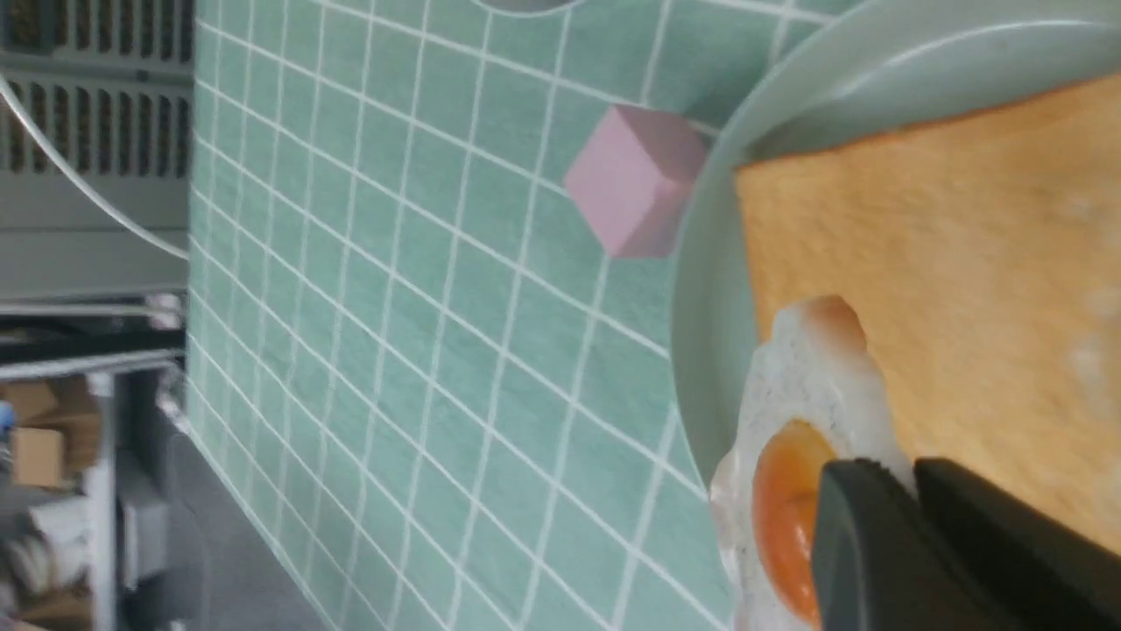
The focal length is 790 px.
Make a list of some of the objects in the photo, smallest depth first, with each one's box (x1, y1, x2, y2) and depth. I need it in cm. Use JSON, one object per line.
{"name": "brown bread slice", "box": [736, 75, 1121, 553], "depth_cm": 19.0}
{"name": "light green plate", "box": [672, 0, 1121, 483], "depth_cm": 21.8}
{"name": "pink cube", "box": [565, 105, 707, 258], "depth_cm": 24.6}
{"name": "cardboard box", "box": [0, 376, 102, 488], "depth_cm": 229.0}

